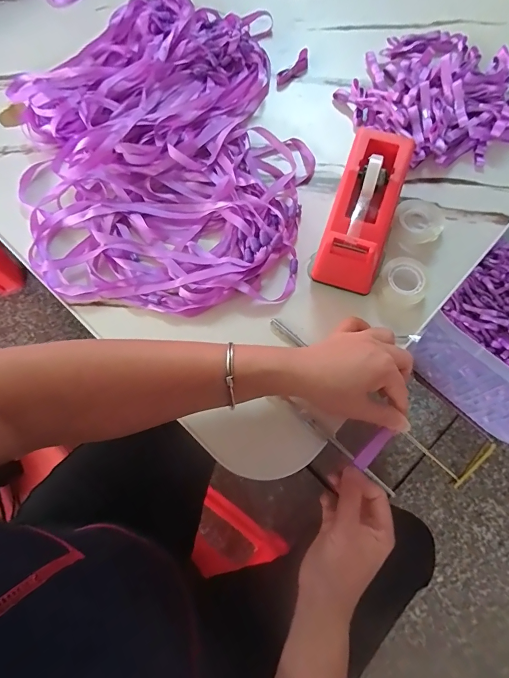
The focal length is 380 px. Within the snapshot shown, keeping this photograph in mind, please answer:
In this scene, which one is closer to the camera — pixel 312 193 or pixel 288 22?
pixel 312 193

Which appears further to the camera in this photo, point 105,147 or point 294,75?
point 294,75

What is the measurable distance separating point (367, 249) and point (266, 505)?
818 millimetres

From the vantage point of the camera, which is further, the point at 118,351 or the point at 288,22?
the point at 288,22

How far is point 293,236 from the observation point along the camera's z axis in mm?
412

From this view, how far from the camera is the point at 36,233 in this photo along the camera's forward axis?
43.0cm

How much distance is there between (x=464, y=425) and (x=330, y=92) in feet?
3.022

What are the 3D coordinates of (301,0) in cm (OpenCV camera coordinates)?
(7.1, -50.0, 56.0)

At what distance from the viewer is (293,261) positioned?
1.305 ft

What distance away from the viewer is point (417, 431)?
40.69 inches

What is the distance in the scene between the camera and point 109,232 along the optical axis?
420mm

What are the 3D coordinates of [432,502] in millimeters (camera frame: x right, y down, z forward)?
(461, 422, 972)

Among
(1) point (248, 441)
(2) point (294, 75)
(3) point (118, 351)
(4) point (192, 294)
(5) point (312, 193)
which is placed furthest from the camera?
(2) point (294, 75)

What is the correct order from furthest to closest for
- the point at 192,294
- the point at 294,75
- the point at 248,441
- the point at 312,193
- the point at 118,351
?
the point at 294,75, the point at 312,193, the point at 192,294, the point at 248,441, the point at 118,351

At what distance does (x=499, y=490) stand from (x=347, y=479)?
0.898m

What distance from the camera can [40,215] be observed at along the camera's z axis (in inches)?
17.23

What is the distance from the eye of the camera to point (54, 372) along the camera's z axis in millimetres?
260

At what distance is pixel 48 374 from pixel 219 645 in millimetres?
360

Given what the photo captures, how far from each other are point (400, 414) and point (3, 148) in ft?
1.803

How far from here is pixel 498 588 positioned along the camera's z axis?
911 millimetres

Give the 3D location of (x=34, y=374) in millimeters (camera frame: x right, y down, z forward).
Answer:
(-143, 23, 259)

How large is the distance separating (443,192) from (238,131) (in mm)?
249

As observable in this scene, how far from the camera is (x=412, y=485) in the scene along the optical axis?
0.992 m
